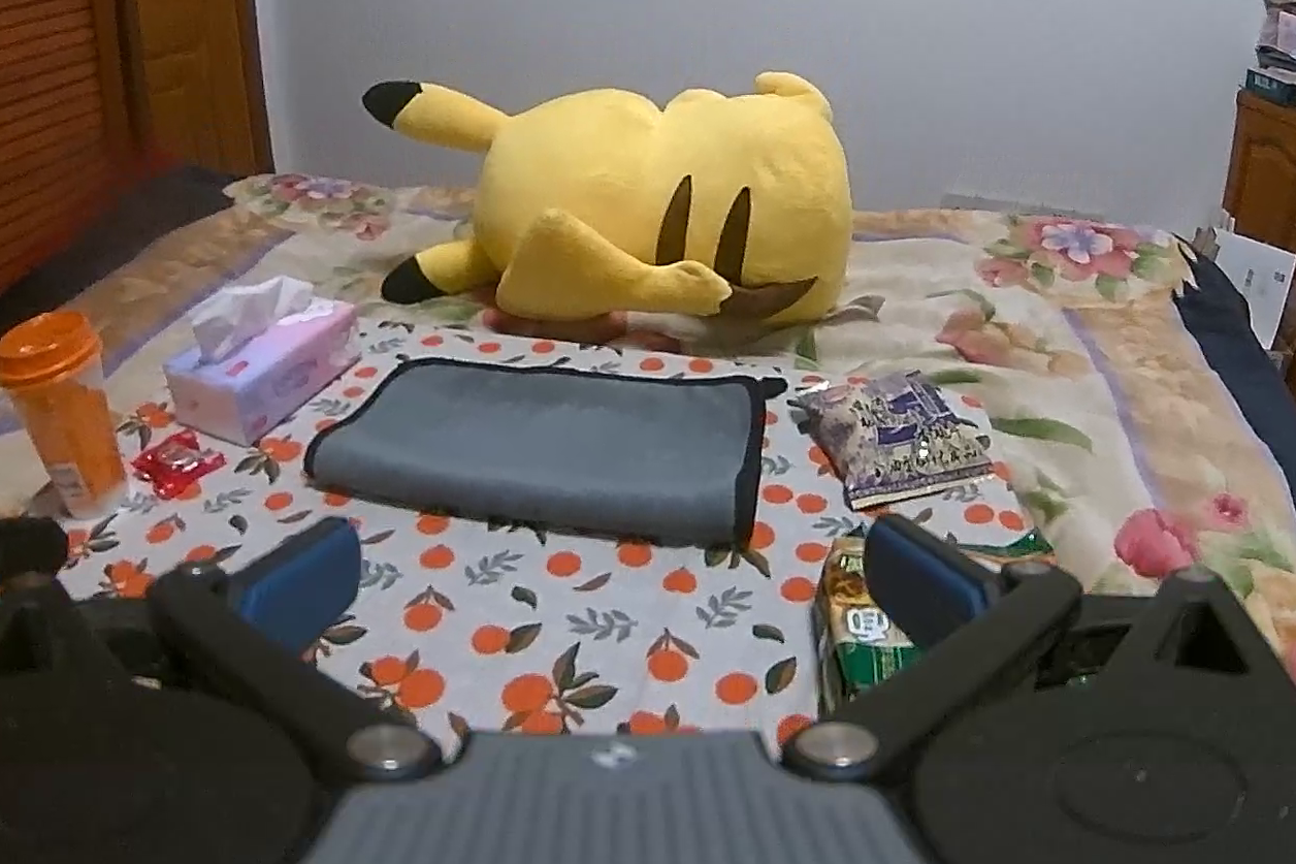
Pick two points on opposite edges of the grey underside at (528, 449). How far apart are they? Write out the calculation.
True size ≈ 28.9 cm
Endpoints: (326, 434), (742, 466)
Apparent size = sqrt((742 - 326)^2 + (466 - 434)^2) = 417 px
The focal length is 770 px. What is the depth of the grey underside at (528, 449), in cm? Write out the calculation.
Distance = focal length * true size / apparent size = 770 * 28.9 / 417 = 53.4 cm
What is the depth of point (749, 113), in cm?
71.4
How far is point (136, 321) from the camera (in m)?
0.725
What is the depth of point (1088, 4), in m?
1.378
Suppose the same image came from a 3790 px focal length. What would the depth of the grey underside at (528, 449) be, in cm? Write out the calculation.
Distance = focal length * true size / apparent size = 3790 * 28.9 / 417 = 262.7 cm
